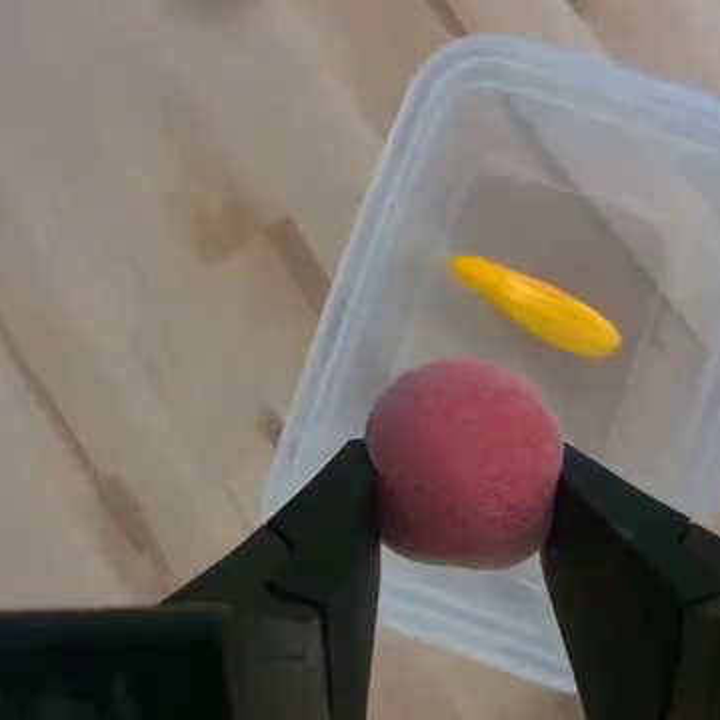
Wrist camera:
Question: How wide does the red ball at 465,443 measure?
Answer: Around 2.6 centimetres across.

